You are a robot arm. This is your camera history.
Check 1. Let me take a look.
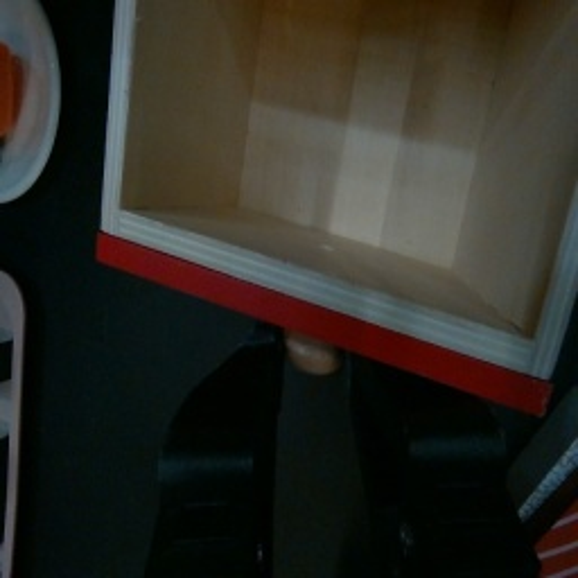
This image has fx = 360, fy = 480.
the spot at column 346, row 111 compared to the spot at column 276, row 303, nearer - the spot at column 276, row 303
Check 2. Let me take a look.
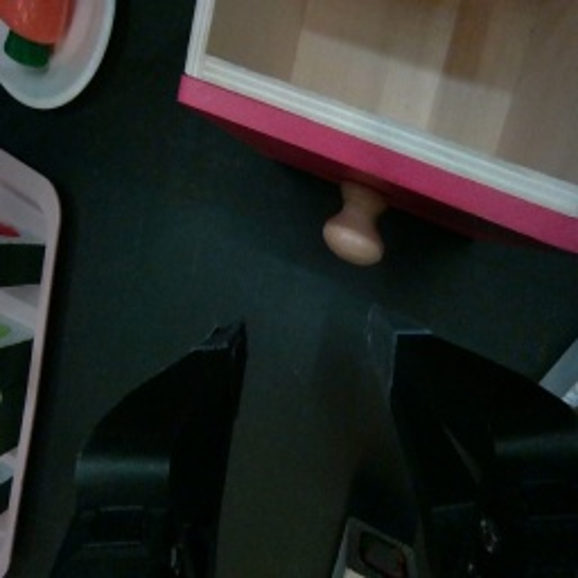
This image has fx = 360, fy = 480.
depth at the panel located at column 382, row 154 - 10cm
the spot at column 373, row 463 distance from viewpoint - 19cm
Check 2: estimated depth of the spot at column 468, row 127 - 17cm
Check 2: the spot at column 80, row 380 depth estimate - 23cm
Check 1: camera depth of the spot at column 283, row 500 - 19cm
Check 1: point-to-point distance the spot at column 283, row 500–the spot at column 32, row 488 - 17cm
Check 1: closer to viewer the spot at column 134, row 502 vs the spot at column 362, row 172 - the spot at column 362, row 172
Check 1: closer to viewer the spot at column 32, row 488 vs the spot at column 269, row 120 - the spot at column 269, row 120
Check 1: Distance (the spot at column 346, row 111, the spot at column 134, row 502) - 20cm
